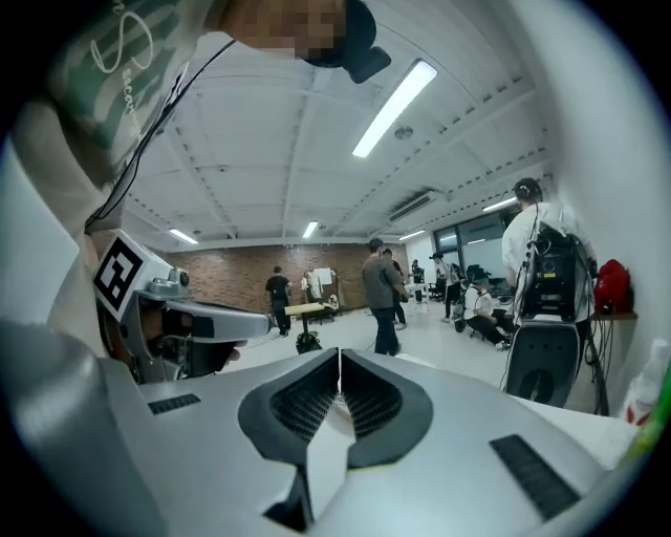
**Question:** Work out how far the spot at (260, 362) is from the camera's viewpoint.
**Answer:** 211.6 centimeters

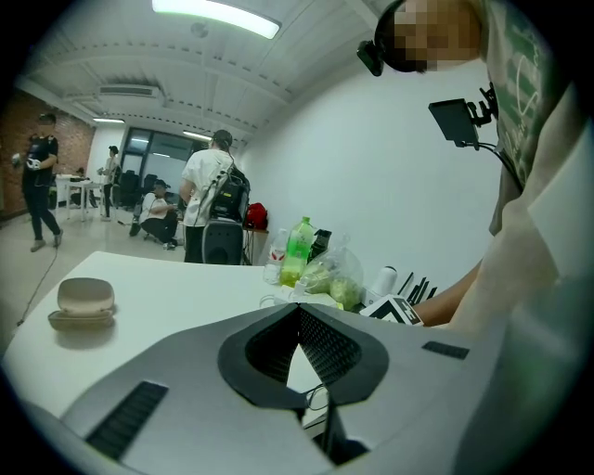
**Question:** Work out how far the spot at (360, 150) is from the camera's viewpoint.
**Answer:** 79.3 centimeters

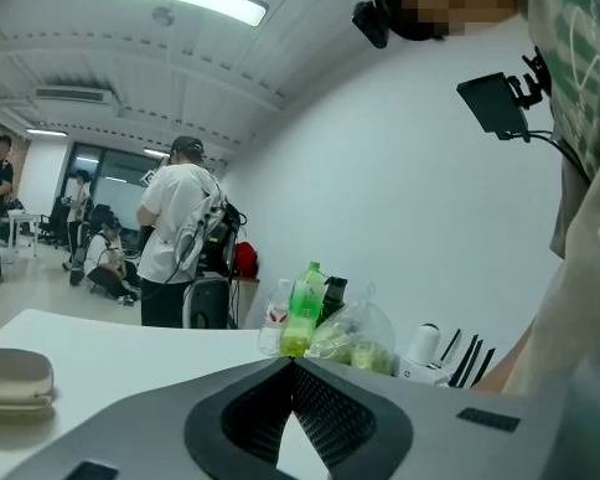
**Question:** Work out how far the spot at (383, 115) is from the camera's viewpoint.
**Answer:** 94.8 centimeters

